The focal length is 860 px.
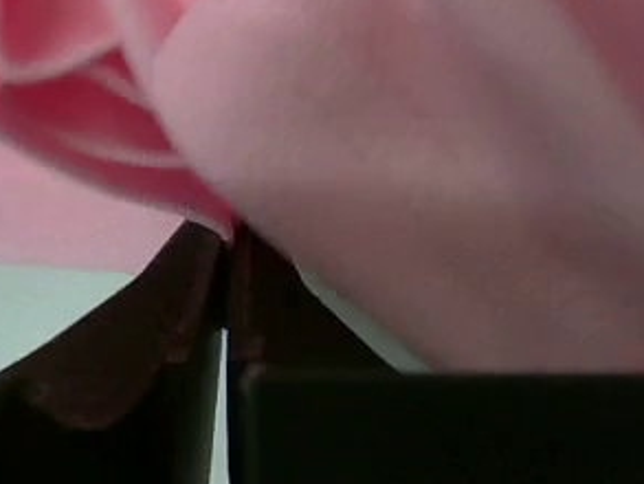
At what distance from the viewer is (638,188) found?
0.356ft

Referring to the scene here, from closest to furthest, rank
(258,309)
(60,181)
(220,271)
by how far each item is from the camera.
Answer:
(258,309), (220,271), (60,181)

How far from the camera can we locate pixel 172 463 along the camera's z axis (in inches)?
3.38

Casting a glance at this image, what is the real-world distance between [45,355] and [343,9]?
2.08 inches

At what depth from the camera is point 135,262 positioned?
17.4cm

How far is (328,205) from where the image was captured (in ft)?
0.385

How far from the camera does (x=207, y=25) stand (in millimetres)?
109

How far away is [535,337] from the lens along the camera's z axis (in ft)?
0.413

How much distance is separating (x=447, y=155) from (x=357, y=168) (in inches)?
0.47

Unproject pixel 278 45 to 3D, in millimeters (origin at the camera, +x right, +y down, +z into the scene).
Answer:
(-6, -25, 106)

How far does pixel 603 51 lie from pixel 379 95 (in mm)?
27

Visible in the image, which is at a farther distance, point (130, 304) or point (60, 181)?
point (60, 181)

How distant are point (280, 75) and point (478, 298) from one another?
0.139ft

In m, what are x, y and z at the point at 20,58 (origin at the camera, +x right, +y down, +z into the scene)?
(-0.047, -0.028, 0.129)

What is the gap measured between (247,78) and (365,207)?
0.079 feet

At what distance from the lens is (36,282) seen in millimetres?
191

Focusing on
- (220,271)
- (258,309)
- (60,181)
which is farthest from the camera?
(60,181)

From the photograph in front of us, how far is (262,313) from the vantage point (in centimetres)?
9.9

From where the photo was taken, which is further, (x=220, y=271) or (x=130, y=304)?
(x=220, y=271)

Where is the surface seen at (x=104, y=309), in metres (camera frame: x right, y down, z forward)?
(-0.025, 0.008, 0.100)

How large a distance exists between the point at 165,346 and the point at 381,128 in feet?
0.135

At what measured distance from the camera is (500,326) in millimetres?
125

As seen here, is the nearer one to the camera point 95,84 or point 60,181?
point 95,84
